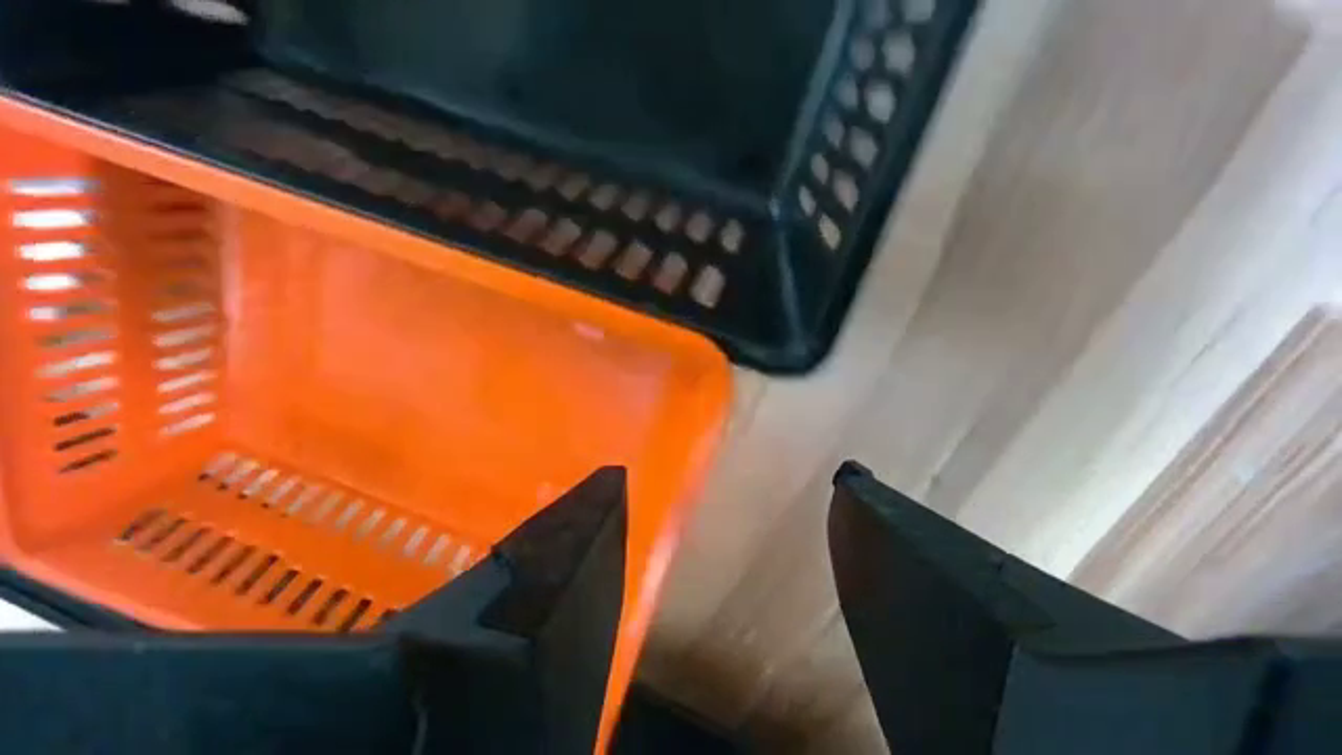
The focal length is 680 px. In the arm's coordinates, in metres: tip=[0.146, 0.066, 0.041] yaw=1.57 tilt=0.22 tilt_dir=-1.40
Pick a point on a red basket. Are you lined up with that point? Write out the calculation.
Red basket: pixel (315, 420)
Going straight down, the gripper lands at: (769, 375)
Offset right in the image ≈ -0.127 m
Offset up in the image ≈ -0.021 m
Image right, in the arm's axes = (cos(yaw), sin(yaw)) = (cos(1.57), sin(1.57)) = (0.001, 1.000)
Image up, in the arm's axes = (-sin(yaw), cos(yaw)) = (-1.000, 0.001)
Move = offset right · image right + offset up · image up = -0.127 · (0.001, 1.000) + (-0.021) · (-1.000, 0.001) = (0.021, -0.127) m
New position = tip + move = (0.146, 0.066) + (0.021, -0.127) = (0.167, -0.061) m
Distance to move = √(0.021² + (-0.127)²) = 0.129 m
Lined up (within 0.02 m)? 0.129 ≥ 0.02, so no
